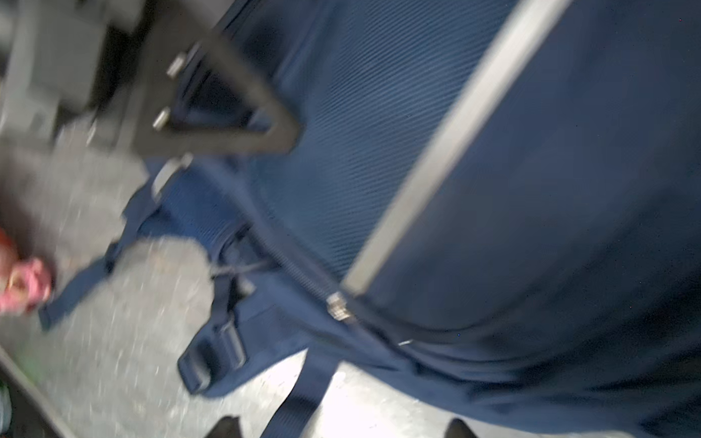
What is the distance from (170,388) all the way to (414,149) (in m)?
0.287

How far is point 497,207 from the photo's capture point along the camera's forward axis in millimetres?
138

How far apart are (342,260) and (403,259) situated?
30 millimetres

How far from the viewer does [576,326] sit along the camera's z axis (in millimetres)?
140

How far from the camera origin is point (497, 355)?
0.146 meters

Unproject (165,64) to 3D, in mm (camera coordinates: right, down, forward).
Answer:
(-73, -56, 135)

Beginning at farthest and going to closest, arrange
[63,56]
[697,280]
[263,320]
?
[263,320], [697,280], [63,56]

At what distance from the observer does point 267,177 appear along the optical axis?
0.185 meters

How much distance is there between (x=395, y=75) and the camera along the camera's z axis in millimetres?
152

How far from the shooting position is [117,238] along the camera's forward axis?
330 mm

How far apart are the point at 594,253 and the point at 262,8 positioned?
0.708 ft

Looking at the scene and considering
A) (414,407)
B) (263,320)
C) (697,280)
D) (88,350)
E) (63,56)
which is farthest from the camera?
(88,350)

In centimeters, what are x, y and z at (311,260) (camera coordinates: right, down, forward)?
(-2.0, 2.0, 16.9)

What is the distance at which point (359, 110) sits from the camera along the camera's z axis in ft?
0.525

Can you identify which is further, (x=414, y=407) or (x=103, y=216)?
(x=103, y=216)

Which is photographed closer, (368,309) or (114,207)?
(368,309)

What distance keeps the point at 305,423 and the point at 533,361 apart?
0.171 meters

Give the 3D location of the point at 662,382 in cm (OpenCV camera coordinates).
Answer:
(13.0, 6.4, 13.9)

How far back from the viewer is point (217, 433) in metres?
0.082

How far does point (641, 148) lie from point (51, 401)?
19.43 inches

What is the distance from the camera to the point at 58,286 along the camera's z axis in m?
0.346

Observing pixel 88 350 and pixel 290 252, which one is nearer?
pixel 290 252

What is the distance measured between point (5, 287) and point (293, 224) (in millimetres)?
344
